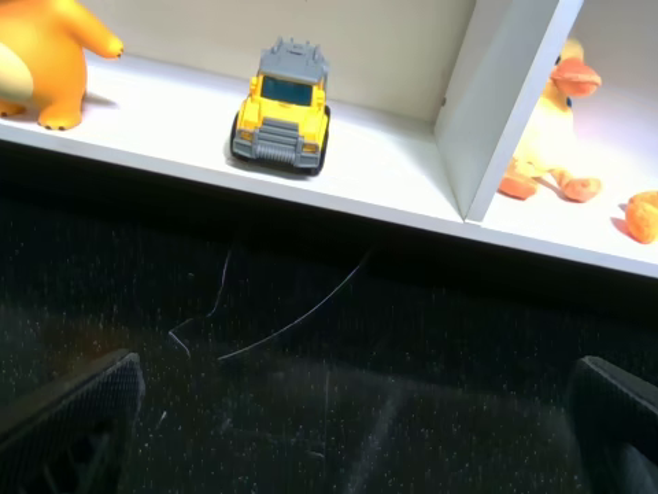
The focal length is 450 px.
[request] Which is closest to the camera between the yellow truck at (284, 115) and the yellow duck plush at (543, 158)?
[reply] The yellow truck.
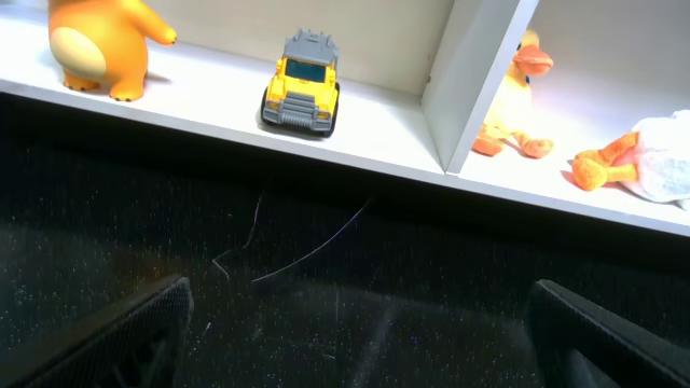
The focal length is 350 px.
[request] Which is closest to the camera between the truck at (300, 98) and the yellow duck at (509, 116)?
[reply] The truck.
